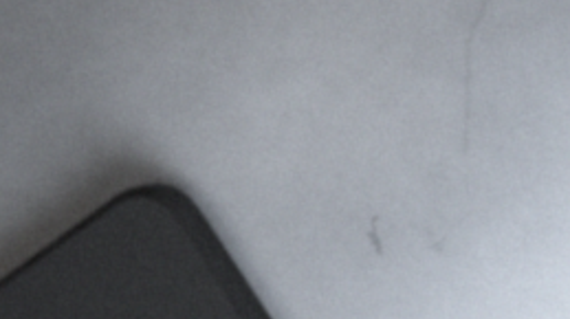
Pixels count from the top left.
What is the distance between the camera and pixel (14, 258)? Approximately 17.5 centimeters.
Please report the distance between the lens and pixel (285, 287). Depth: 15.8 centimeters.
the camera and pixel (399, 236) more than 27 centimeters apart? no
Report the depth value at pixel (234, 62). About 15.6 centimeters from the camera.
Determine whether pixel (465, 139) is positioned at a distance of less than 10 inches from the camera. yes
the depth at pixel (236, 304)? Roughly 15.3 centimeters from the viewpoint.
